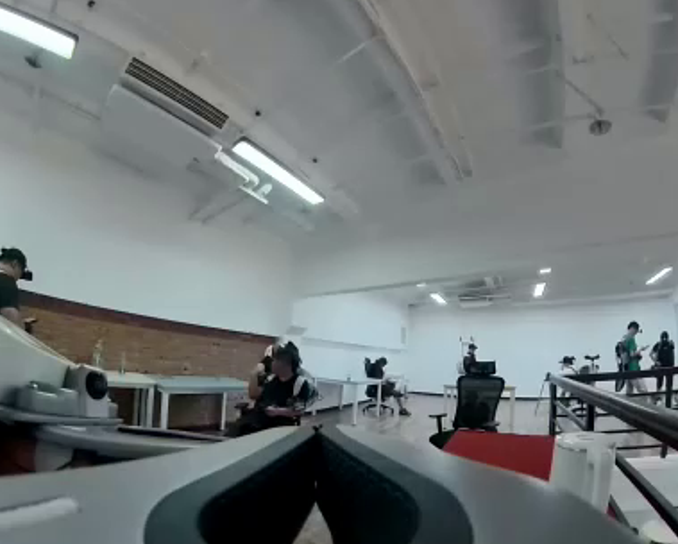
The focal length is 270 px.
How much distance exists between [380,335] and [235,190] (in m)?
4.703

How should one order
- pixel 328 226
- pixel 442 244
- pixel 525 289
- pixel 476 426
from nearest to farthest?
pixel 476 426 < pixel 442 244 < pixel 328 226 < pixel 525 289

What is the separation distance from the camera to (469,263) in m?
2.827

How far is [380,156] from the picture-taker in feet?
9.393

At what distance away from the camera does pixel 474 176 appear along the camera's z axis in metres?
2.971

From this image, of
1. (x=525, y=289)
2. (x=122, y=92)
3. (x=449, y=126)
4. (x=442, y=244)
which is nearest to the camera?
(x=122, y=92)

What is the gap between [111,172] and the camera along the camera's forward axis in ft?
7.544

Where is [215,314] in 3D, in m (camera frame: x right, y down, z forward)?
(-1.567, 0.521, 3.174)

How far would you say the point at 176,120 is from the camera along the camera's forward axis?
1657 mm

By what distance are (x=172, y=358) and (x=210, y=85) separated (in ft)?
9.315

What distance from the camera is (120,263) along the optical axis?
7.623 ft

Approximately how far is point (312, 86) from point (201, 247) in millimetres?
2235

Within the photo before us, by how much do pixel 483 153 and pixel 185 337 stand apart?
13.455ft

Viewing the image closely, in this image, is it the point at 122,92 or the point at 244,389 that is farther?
the point at 244,389

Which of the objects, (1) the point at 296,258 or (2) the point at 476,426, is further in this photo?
(1) the point at 296,258

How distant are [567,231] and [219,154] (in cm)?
335.2

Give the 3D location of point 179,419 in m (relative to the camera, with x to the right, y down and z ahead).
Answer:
(-1.868, 1.721, 2.572)

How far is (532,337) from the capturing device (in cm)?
496.6

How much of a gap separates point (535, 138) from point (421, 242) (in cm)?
178.3

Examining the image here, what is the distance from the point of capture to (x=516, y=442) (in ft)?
3.289

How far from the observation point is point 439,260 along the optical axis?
3.025 m

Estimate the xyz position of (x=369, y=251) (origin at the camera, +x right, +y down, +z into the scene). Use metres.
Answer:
(0.407, -0.277, 3.588)
